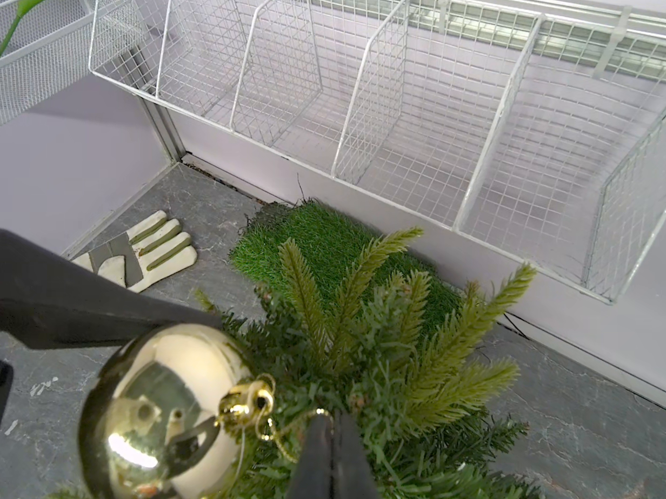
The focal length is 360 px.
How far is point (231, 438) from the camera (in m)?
0.10
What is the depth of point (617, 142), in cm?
32.0
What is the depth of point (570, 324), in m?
0.50
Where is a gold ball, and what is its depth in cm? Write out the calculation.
Location: (159, 452)
Opposite edges: (80, 418), (232, 429)
Apparent span = sqrt((232 - 80)**2 + (429 - 418)**2) = 152 px
Real span ~ 4.3 cm
Depth = focal length * real span / apparent span = 360 * 4.3 / 152 = 10.2 cm
